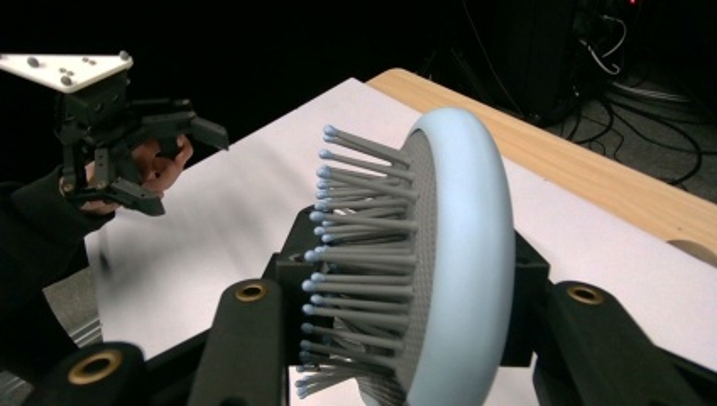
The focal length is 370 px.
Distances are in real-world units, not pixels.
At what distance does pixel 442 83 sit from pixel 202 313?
140.6cm

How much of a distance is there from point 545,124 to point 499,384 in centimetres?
139.2

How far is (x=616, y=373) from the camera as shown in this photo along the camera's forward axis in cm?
5.0

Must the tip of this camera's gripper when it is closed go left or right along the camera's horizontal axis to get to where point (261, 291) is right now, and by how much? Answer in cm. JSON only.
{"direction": "left", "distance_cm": 2.7}

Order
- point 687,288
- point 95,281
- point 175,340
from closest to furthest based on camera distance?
1. point 687,288
2. point 175,340
3. point 95,281

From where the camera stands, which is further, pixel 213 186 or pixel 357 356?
pixel 213 186

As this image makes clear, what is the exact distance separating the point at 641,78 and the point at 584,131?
41.6 centimetres

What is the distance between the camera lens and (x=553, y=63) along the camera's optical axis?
1289mm

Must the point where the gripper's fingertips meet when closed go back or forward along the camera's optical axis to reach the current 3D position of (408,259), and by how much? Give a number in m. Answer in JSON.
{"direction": "back", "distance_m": 0.041}

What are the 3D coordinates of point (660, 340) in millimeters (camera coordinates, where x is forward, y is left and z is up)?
(293, -243, -111)

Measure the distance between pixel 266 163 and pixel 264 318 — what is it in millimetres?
517

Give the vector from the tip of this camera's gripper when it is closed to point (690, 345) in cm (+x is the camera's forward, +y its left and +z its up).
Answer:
(17.4, -25.2, -10.6)

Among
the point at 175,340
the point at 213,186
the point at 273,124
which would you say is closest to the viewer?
the point at 175,340

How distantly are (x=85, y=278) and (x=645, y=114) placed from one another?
223.4cm

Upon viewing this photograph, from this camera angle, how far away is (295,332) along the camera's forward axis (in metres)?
0.078

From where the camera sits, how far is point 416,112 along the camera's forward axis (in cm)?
57.0

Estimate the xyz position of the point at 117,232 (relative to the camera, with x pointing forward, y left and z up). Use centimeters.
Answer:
(51.6, 34.0, -4.2)

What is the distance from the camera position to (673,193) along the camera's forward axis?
405mm

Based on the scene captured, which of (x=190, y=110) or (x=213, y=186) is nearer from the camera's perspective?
(x=190, y=110)

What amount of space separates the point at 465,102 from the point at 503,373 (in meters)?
0.430

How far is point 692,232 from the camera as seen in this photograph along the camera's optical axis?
370 mm

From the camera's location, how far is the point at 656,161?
49.56 inches

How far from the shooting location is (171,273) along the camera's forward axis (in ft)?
1.467

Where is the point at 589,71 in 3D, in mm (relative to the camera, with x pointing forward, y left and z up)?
(1391, -882, 500)

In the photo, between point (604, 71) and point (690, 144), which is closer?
point (690, 144)

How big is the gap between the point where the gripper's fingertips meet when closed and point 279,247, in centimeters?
34.6

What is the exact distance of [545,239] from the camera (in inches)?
14.77
